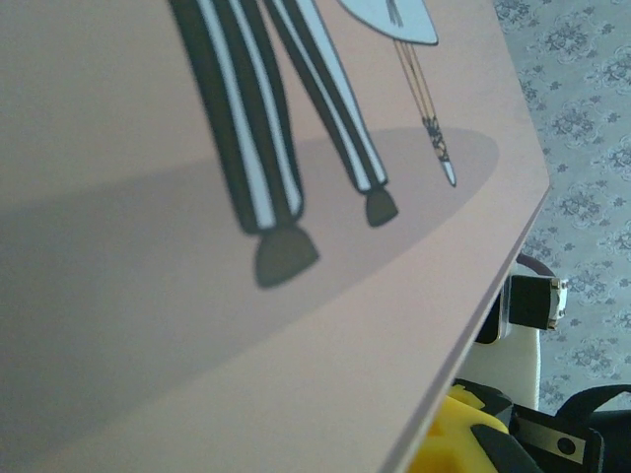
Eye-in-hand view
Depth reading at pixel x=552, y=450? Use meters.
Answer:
0.152 meters
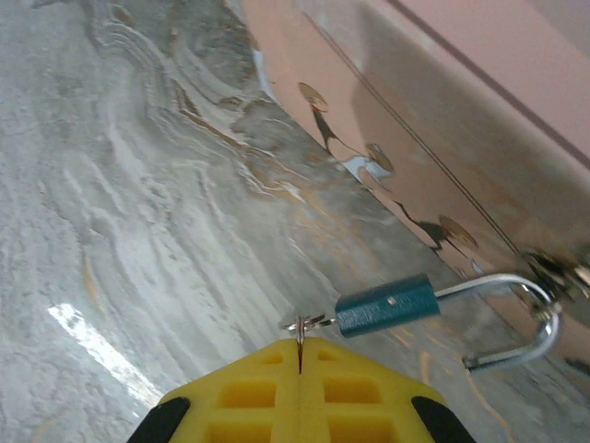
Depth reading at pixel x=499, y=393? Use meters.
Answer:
0.127 meters
